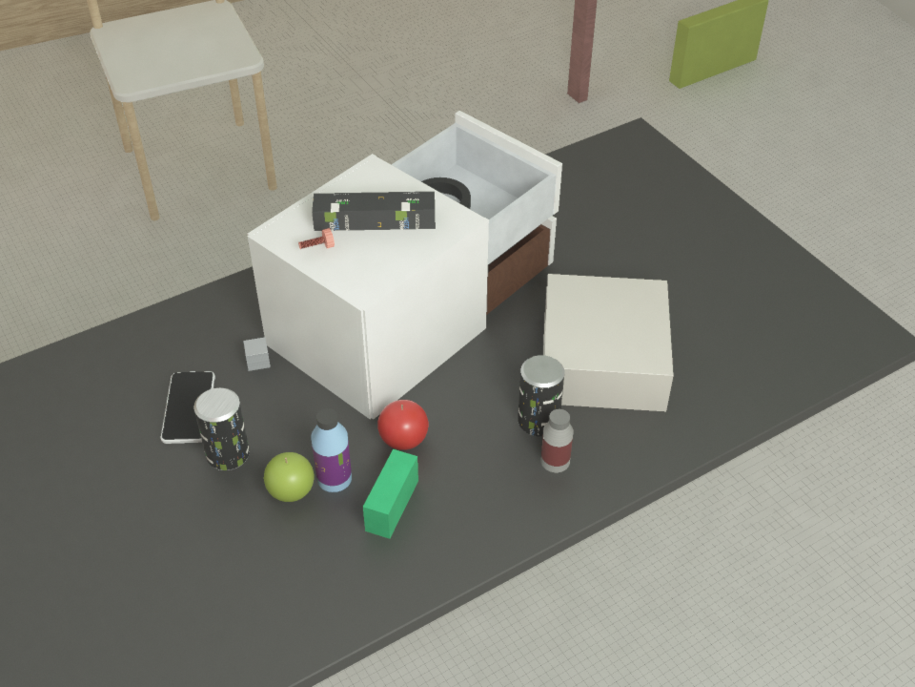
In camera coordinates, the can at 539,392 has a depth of 1.7 m.
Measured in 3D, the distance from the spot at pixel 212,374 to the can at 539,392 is 0.5 m.
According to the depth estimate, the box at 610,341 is 1.8 m from the camera.
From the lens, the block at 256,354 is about 1.9 m away.
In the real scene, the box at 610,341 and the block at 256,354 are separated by 0.6 m, point to point.
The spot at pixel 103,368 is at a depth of 1.9 m.
